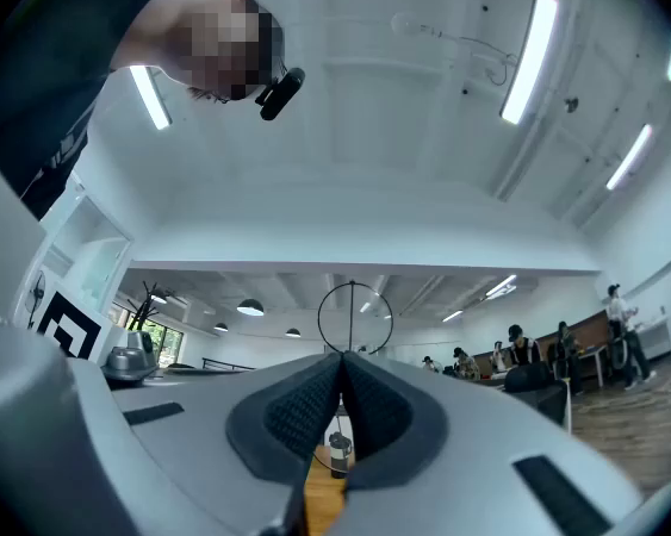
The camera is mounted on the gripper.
Operator: closer to camera: the point at (x=197, y=343) or the point at (x=373, y=204)?
Robot: the point at (x=373, y=204)
Operator: I'm wondering how far the point at (x=229, y=245) is from the point at (x=373, y=204). Give it in m. A rough figure will do.
Robot: 1.6 metres
Operator: Find which of the point at (x=398, y=156) and the point at (x=241, y=269) lies farther from the camera.
Robot: the point at (x=398, y=156)
